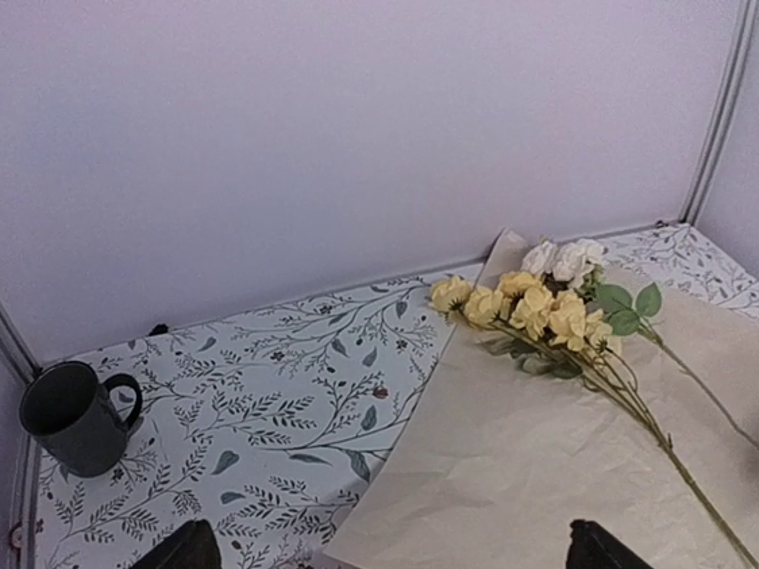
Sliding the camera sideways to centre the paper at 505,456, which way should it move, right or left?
right
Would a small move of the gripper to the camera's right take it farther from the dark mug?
yes
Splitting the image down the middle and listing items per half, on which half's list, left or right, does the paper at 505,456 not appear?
left
